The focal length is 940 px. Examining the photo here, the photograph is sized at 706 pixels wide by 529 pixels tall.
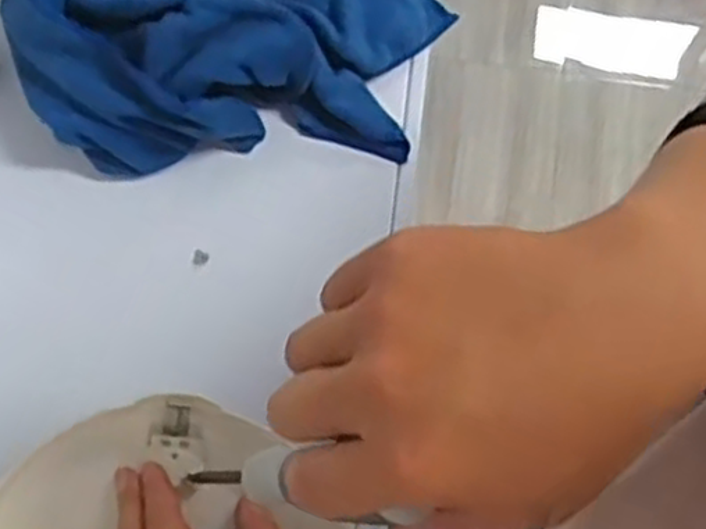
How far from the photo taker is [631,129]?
1.614 m

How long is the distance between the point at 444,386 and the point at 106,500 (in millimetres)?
284

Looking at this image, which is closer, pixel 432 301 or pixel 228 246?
pixel 432 301

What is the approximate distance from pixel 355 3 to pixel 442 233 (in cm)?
32.0

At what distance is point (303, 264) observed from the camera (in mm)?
603

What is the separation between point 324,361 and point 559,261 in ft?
0.262

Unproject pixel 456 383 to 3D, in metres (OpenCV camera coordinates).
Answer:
(0.029, 0.034, 0.275)

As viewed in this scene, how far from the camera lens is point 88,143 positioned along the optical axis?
556 millimetres

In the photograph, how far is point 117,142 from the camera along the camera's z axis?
0.557m

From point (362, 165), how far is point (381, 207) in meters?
0.029

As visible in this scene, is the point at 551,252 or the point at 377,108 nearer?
the point at 551,252

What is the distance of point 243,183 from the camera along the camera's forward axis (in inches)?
23.41

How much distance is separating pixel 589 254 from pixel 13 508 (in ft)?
1.086

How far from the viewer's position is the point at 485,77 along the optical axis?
1.616 metres

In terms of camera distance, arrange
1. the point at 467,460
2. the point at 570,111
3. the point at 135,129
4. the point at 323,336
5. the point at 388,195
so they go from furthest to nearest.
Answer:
the point at 570,111 > the point at 388,195 > the point at 135,129 > the point at 323,336 > the point at 467,460

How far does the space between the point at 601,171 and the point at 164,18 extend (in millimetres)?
1176

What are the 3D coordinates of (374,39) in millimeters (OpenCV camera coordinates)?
(13, -141, 591)

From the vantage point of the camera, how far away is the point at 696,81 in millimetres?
1759

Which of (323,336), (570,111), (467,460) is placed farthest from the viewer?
(570,111)

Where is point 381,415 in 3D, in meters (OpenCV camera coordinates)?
(0.008, 0.045, 0.281)

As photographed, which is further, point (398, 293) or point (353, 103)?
point (353, 103)

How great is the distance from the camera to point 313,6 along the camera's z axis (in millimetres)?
573

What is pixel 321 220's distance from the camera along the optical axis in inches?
23.71
